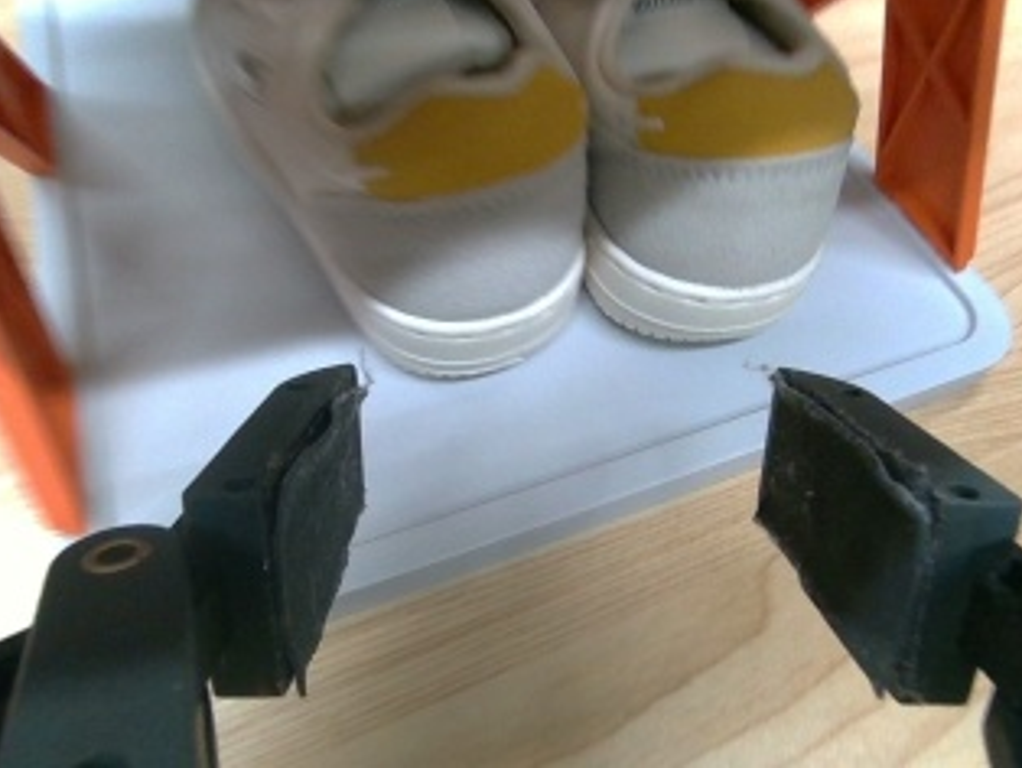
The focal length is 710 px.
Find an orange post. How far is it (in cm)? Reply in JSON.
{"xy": [932, 109], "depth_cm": 19.4}
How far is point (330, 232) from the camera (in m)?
0.151
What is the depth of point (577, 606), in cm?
15.4
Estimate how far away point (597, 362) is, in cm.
17.9
